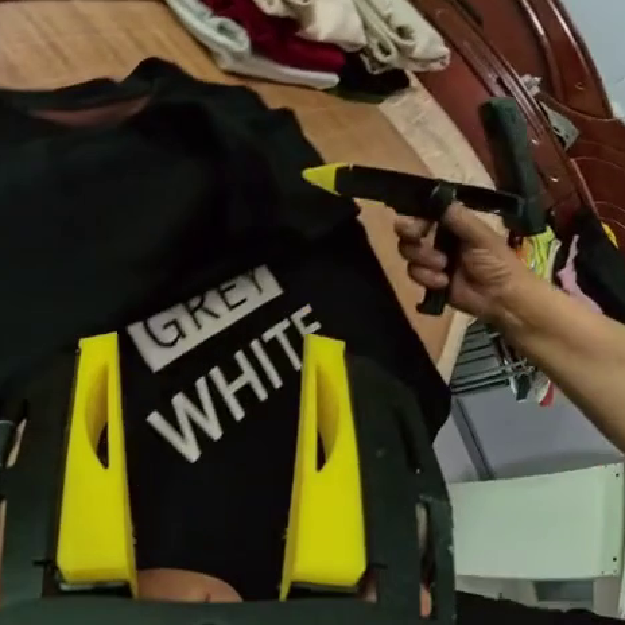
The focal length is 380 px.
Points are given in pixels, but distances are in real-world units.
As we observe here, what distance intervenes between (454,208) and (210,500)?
0.941ft

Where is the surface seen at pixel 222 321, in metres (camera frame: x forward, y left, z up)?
(0.326, 0.078, -0.007)

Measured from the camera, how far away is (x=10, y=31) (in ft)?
0.876

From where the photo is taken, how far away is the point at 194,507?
9.76 inches

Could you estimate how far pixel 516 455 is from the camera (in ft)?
5.820

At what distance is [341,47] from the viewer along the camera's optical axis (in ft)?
2.064

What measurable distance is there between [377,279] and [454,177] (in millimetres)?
664

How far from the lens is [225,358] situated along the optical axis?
1.031 ft

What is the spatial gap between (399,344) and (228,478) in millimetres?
301

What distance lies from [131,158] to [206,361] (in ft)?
0.661

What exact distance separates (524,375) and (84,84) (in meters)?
1.262

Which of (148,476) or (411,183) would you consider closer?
(148,476)

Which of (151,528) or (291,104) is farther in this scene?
(291,104)

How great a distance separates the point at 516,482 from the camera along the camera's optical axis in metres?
1.224

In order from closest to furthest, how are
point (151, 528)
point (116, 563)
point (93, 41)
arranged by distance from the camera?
point (116, 563)
point (151, 528)
point (93, 41)

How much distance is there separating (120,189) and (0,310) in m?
0.149

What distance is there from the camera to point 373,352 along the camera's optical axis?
18.10 inches

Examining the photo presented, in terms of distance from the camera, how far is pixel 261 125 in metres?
0.433

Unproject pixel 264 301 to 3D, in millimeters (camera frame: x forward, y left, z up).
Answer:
(370, 46, 11)

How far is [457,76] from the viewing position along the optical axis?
39.30 inches

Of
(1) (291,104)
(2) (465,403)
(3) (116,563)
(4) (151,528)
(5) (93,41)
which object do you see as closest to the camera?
(3) (116,563)

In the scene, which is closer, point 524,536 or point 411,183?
point 411,183

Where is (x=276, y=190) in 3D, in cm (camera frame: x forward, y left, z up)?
(40.3, 3.4, 13.1)
